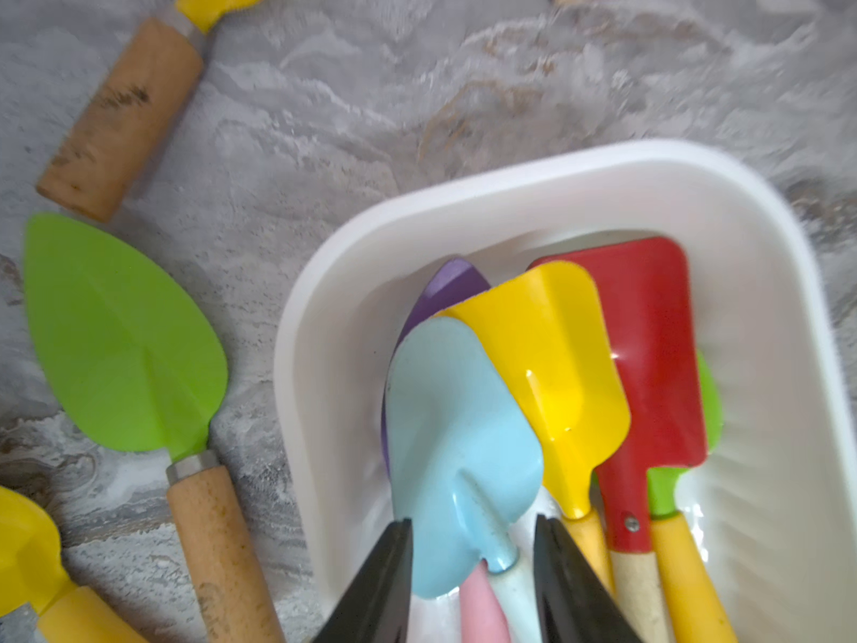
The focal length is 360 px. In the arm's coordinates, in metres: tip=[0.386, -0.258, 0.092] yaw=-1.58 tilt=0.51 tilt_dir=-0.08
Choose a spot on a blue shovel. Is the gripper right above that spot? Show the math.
Blue shovel: at (458, 434)
Spot straight below the gripper: (469, 485)
Offset right in the image ≈ -0.003 m
Offset up in the image ≈ 0.017 m
Image right, in the arm's axes = (cos(yaw), sin(yaw)) = (cos(-1.58), sin(-1.58)) = (-0.009, -1.000)
Image up, in the arm's axes = (-sin(yaw), cos(yaw)) = (1.000, -0.009)
Move = offset right × image right + offset up × image up = -0.003 × (-0.009, -1.000) + 0.017 × (1.000, -0.009) = (0.017, 0.003) m
New position = tip + move = (0.386, -0.258) + (0.017, 0.003) = (0.403, -0.255) m
Distance to move = √(0.017² + 0.003²) = 0.017 m
Lined up (within 0.02 m)? 0.017 < 0.02, so yes
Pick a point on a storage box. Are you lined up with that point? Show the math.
Storage box: at (580, 162)
Spot straight below the gripper: (469, 485)
Offset right in the image ≈ 0.031 m
Offset up in the image ≈ 0.094 m
Image right, in the arm's axes = (cos(yaw), sin(yaw)) = (cos(-1.58), sin(-1.58)) = (-0.009, -1.000)
Image up, in the arm's axes = (-sin(yaw), cos(yaw)) = (1.000, -0.009)
Move = offset right × image right + offset up × image up = 0.031 × (-0.009, -1.000) + 0.094 × (1.000, -0.009) = (0.094, -0.032) m
New position = tip + move = (0.386, -0.258) + (0.094, -0.032) = (0.480, -0.290) m
Distance to move = √(0.094² + (-0.032)²) = 0.099 m
Lined up (within 0.02 m)? 0.099 ≥ 0.02, so no
